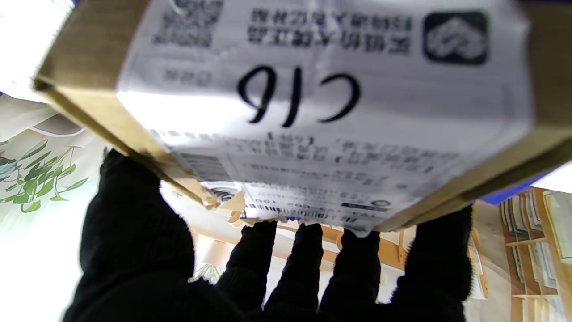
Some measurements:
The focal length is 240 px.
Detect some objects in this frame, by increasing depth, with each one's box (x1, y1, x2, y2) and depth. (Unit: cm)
1. green potted plant: [0, 139, 88, 213], 48.3 cm
2. wooden bookshelf: [499, 188, 572, 322], 52.3 cm
3. book: [528, 245, 542, 282], 55.1 cm
4. book: [511, 195, 528, 234], 60.2 cm
5. book: [505, 200, 517, 234], 60.3 cm

